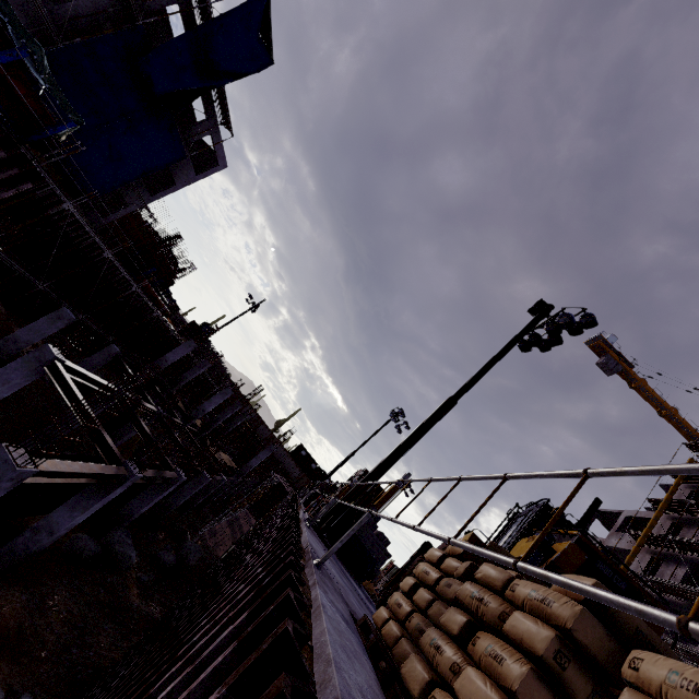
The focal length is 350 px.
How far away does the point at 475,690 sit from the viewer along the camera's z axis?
1.76 meters

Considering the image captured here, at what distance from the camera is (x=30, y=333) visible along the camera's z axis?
1672 cm

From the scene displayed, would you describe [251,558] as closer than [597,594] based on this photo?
No

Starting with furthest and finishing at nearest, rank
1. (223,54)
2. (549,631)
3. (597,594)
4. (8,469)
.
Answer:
(223,54), (8,469), (549,631), (597,594)

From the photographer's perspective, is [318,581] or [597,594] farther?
[318,581]

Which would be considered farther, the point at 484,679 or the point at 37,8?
the point at 37,8

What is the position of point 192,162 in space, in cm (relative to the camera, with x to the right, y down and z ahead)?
(-1348, -1611, 3006)

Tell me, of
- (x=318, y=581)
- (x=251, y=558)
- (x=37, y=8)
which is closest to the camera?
(x=318, y=581)

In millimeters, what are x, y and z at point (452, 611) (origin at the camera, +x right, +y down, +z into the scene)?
(736, 1865, 2492)

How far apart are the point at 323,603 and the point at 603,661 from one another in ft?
5.39

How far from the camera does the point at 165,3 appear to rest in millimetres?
19359

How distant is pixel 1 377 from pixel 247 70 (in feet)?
75.7

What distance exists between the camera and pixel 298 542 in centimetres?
443

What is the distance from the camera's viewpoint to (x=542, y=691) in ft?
5.40

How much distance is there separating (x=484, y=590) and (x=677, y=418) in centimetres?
6813

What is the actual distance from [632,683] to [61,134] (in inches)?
600

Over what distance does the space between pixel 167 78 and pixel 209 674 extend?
1066 inches

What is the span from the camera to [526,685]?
5.44 ft

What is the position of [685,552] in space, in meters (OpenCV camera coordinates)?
(26.64, 16.07, 27.72)

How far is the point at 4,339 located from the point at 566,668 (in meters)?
22.8

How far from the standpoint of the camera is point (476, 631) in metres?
2.26

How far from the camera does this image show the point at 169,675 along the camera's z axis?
2.52 m

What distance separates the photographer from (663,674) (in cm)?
142
